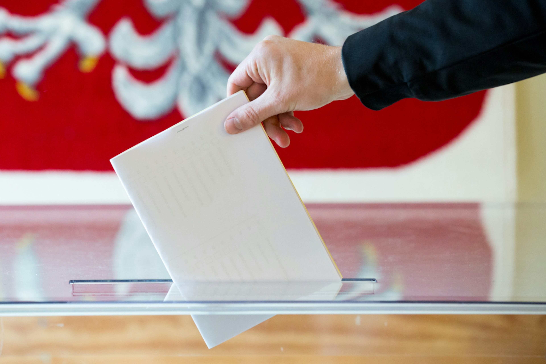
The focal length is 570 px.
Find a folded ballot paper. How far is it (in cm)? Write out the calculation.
Pixel: (221, 211)
Edge pixels: (160, 132), (291, 296)
Span in pixels = sqrt((291 - 160)^2 + (296 - 132)^2) = 210 px
True span ≈ 20.7 cm
Depth = focal length * true span / span in pixels = 570 * 20.7 / 210 = 56.2 cm
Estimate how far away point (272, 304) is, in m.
0.461
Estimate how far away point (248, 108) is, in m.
0.570
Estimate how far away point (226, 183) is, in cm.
56.6
